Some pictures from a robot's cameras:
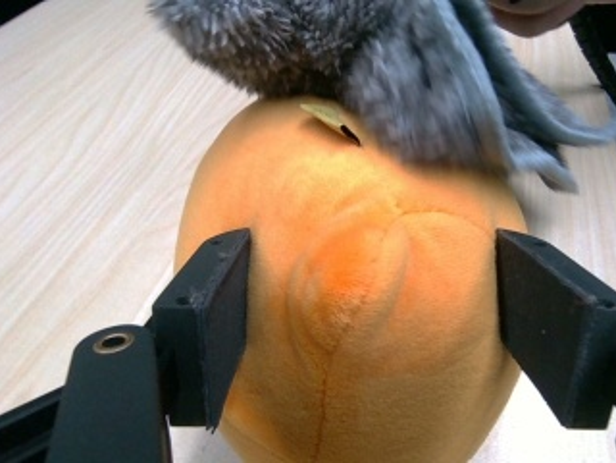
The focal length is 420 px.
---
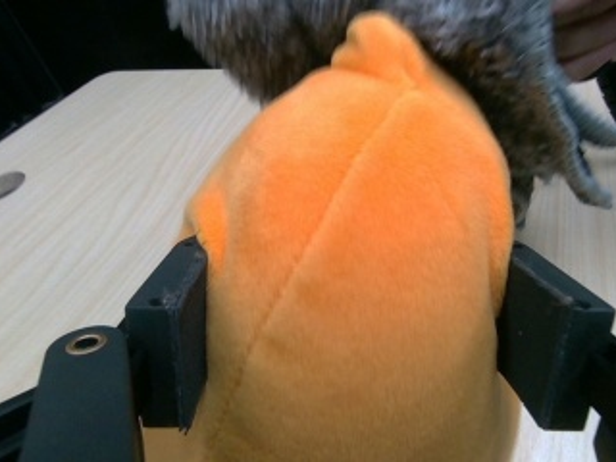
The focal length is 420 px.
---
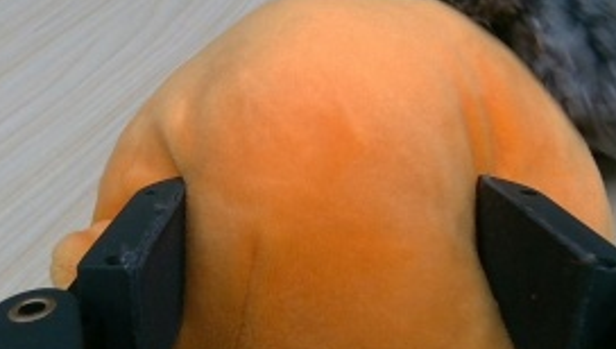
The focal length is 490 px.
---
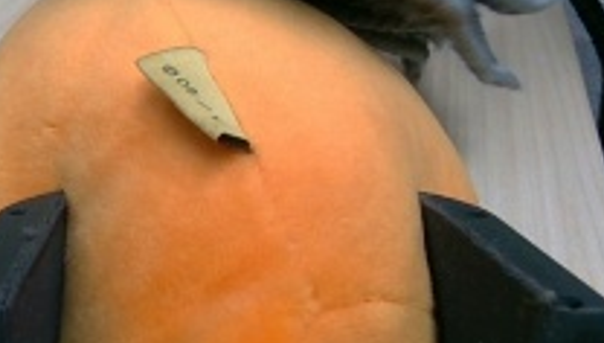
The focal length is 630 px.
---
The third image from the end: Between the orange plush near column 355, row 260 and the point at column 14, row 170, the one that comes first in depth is the orange plush near column 355, row 260.
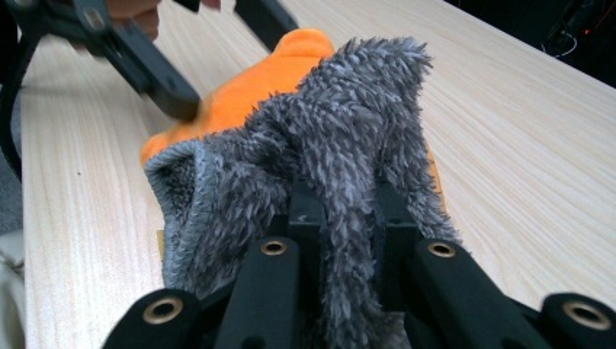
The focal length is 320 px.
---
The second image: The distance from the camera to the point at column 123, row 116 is 18.0 in.
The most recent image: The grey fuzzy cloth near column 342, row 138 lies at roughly 3.4 in from the camera.
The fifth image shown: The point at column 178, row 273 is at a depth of 3.7 in.
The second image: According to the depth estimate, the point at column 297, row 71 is 4.8 in from the camera.
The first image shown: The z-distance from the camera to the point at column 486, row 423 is 3.5 in.
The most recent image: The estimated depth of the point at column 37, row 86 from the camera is 10.8 in.
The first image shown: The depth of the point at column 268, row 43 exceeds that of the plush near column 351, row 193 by 1.0 in.
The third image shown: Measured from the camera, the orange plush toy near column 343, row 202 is 3.2 in away.
